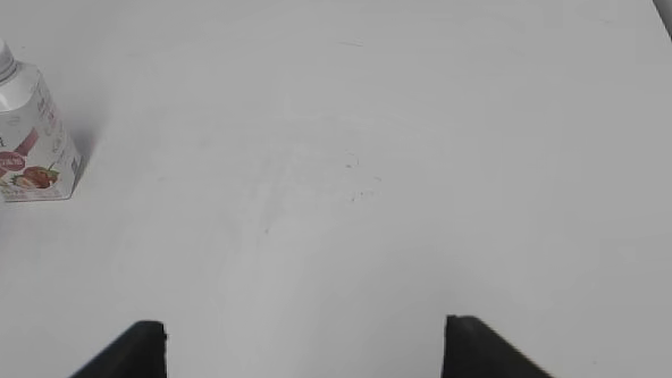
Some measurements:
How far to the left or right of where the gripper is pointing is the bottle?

Probably 189 mm left.

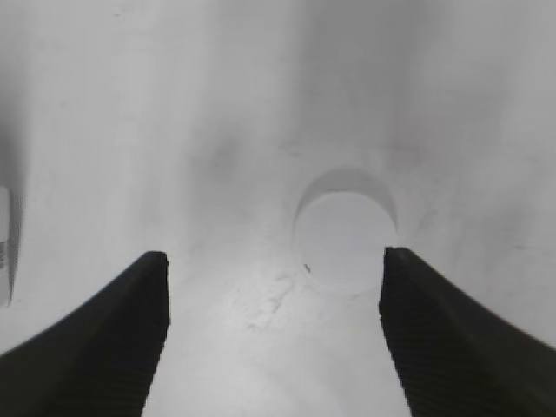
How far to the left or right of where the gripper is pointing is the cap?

Probably 25 mm right.

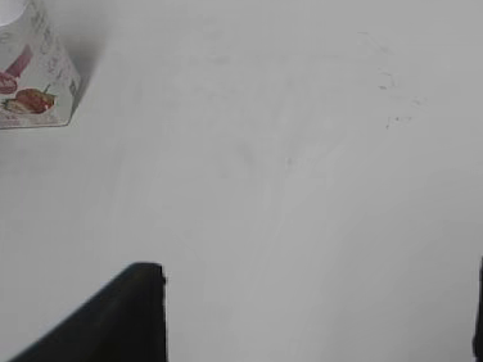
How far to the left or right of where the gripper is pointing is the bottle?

Probably 184 mm left.

